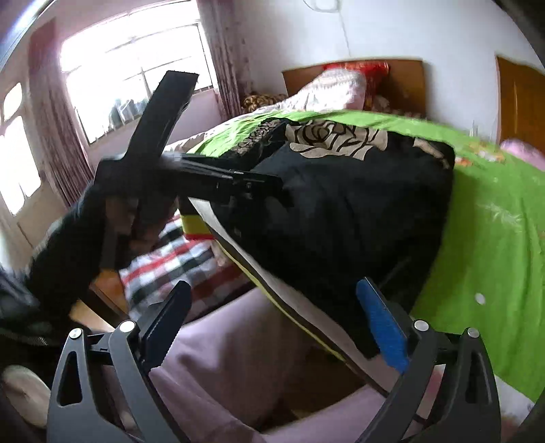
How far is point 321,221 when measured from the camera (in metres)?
0.15

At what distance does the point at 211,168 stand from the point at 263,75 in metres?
2.70

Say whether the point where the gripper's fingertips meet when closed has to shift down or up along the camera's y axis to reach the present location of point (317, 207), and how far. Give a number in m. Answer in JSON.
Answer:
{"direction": "up", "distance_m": 0.051}

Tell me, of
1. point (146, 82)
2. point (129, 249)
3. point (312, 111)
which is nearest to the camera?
point (129, 249)

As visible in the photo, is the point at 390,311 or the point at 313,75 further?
the point at 313,75

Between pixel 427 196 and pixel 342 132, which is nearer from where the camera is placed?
pixel 427 196

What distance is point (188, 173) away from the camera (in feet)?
0.46

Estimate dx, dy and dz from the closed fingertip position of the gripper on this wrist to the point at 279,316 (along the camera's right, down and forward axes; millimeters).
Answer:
(9, 82, 132)

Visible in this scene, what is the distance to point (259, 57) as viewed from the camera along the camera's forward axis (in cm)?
196.2

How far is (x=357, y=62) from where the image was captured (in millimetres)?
1251

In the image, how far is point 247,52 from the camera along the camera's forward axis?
1960mm

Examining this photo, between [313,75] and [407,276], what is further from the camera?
[313,75]

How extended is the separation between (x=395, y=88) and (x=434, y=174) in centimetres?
165.2

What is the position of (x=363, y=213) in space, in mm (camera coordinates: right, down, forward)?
(66, -10, 143)

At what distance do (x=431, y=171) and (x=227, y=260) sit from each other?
17.08 inches

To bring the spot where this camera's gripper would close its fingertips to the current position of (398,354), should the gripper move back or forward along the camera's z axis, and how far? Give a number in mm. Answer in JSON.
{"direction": "back", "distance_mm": 70}

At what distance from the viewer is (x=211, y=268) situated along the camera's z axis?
46.5cm

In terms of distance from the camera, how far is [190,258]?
489 mm

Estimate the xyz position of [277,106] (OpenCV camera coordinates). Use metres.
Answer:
(0.047, -1.005, 1.549)

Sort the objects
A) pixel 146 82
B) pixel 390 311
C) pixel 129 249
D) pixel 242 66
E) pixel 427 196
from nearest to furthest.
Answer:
pixel 390 311, pixel 427 196, pixel 129 249, pixel 146 82, pixel 242 66

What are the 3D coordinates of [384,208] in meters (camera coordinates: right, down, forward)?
(0.082, -0.013, 0.138)

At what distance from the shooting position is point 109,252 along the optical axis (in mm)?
159

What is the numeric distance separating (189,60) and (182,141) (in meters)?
1.76

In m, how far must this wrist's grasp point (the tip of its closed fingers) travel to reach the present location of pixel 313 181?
0.10

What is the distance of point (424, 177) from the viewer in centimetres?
15.0

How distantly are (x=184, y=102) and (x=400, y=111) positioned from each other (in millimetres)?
1732

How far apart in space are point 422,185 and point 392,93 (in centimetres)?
168.9
